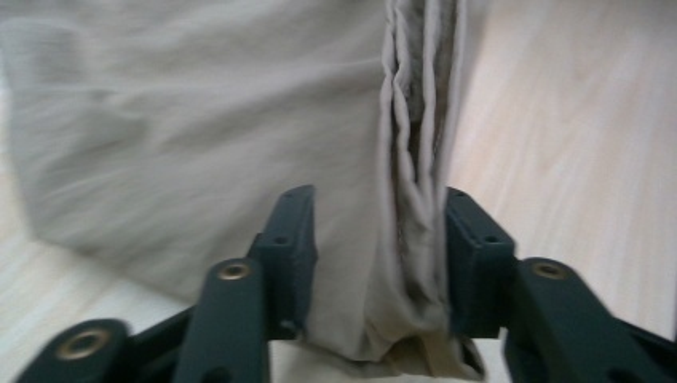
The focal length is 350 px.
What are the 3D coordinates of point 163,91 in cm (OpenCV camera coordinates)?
(-6.9, -3.9, 13.5)

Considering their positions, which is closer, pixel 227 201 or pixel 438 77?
pixel 227 201

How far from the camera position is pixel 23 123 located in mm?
108

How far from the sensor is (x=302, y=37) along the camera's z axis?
150 millimetres

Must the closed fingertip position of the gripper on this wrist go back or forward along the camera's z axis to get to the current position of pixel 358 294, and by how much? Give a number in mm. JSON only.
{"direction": "back", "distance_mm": 19}

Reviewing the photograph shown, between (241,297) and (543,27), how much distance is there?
27.4cm

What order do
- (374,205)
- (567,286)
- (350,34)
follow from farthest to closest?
(350,34)
(374,205)
(567,286)

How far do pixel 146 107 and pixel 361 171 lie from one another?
0.270 feet

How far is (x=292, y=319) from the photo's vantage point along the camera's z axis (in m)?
0.07

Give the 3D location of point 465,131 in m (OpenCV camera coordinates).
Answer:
(0.067, -0.032, 0.183)

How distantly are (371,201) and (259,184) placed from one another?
0.04m

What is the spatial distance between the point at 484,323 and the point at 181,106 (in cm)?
12.2

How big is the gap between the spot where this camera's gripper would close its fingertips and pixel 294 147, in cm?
3.4

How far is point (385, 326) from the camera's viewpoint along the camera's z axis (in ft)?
0.29

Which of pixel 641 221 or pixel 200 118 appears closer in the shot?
pixel 200 118

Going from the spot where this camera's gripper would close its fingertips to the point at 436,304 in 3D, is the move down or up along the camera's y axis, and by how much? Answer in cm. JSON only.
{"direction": "down", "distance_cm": 2.0}

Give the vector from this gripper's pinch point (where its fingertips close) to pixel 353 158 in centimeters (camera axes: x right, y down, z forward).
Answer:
(-0.5, -1.8, 0.1)

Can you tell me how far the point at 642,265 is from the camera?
0.16m

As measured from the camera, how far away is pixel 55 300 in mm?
110

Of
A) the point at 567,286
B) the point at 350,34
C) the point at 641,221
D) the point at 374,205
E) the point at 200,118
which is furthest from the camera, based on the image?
the point at 641,221

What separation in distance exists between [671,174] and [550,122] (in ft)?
0.23

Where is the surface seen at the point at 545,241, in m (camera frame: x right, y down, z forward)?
(0.095, 0.023, 0.158)

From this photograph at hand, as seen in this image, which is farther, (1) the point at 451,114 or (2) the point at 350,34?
(2) the point at 350,34

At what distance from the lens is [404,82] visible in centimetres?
12.8

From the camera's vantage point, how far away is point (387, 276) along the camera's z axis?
88 millimetres

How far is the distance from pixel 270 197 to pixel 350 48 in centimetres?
7.5

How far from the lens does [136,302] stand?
10.0cm
